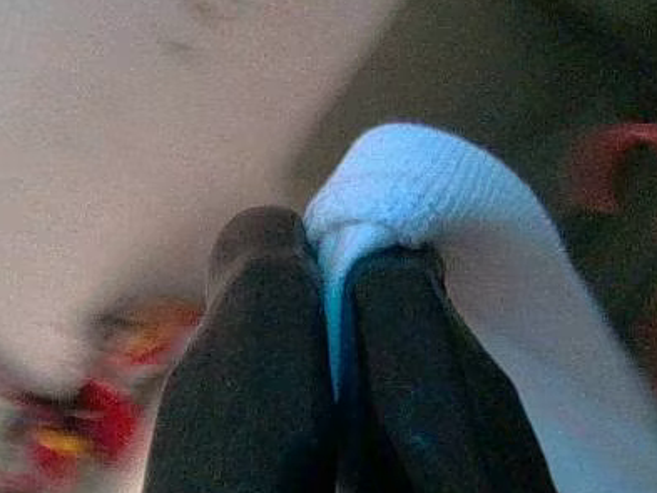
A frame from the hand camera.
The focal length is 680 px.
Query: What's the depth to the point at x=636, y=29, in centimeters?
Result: Estimated at 89.6 cm.
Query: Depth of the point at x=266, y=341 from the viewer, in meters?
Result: Its depth is about 0.065 m.
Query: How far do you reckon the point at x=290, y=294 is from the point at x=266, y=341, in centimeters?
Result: They're about 0.7 cm apart.
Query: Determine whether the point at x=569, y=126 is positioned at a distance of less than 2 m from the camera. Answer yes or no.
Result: Yes
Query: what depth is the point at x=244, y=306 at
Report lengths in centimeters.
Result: I'd estimate 6.9 cm.
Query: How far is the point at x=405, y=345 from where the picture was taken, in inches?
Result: Estimated at 2.6 in.
